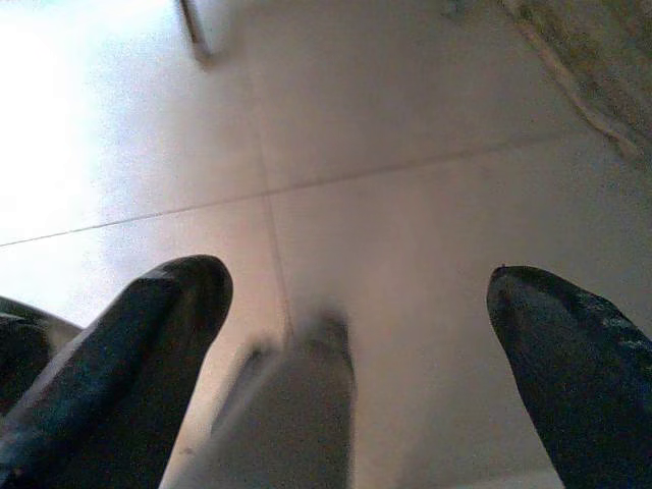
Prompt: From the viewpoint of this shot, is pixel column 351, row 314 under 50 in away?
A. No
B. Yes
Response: B

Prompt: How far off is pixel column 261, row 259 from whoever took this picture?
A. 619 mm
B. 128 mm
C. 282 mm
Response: A

